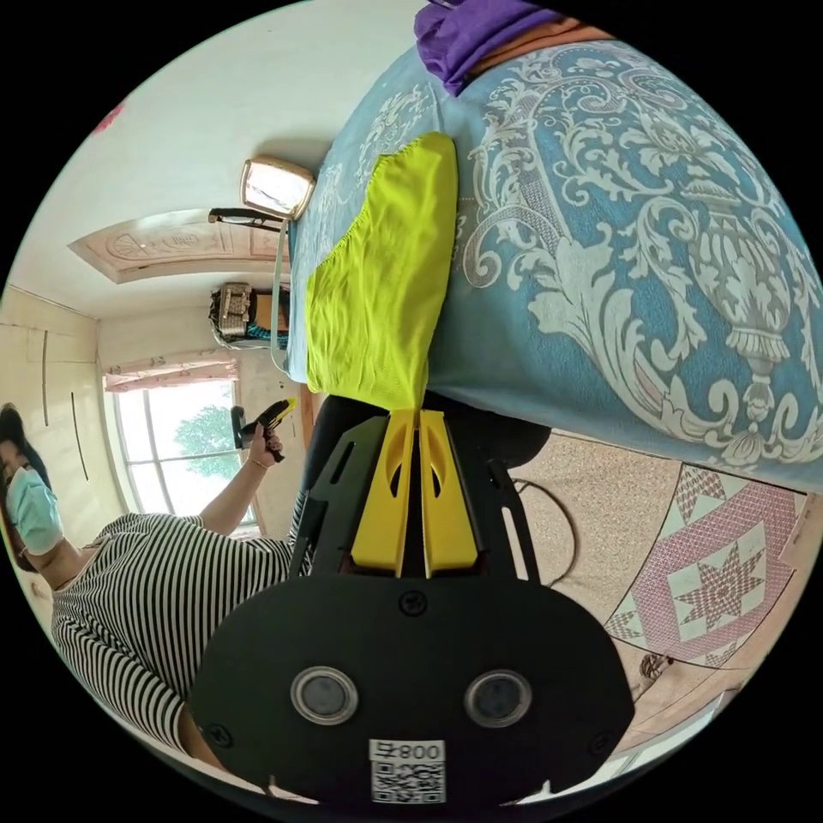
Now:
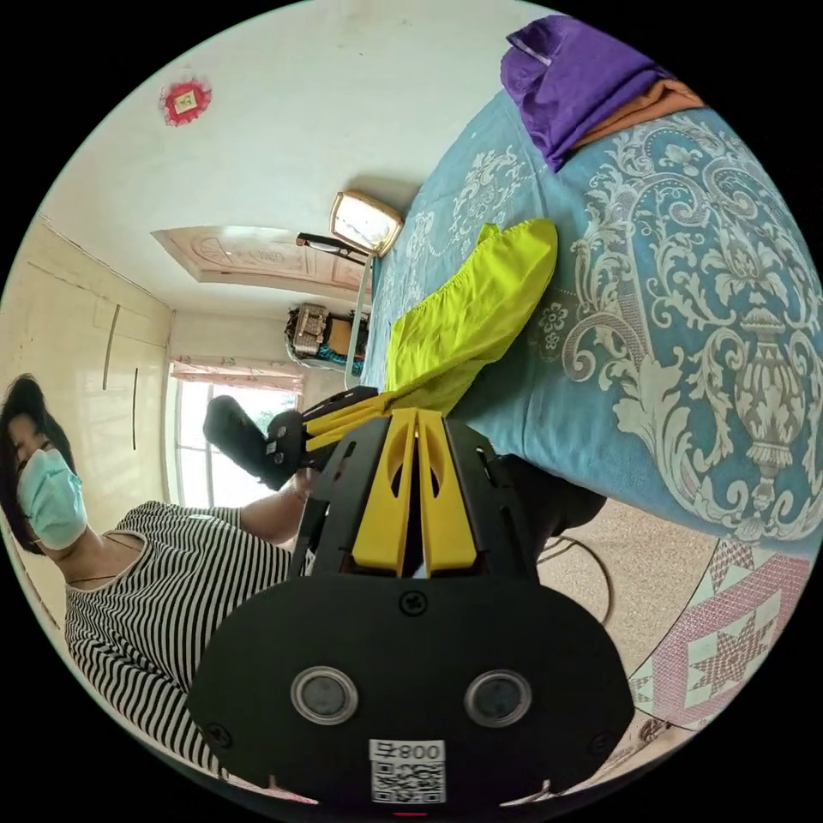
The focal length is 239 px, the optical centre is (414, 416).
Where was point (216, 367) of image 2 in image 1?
[147, 370]
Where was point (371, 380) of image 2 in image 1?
[297, 348]
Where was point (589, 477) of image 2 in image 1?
[515, 400]
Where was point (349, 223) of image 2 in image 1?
[260, 190]
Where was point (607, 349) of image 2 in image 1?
[513, 243]
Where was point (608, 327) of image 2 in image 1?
[511, 219]
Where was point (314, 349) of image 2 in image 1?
[241, 329]
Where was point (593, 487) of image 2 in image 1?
[526, 414]
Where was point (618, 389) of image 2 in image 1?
[532, 284]
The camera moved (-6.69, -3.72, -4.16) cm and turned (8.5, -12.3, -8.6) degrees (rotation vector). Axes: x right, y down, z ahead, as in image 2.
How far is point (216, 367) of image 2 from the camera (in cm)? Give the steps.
Match in image 1: (147, 370)
Lens distortion: too large to triangulate
Depth: about 305.3 cm
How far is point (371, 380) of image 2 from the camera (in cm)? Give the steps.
Match in image 1: (297, 348)
Lens distortion: too large to triangulate
Depth: about 127.2 cm
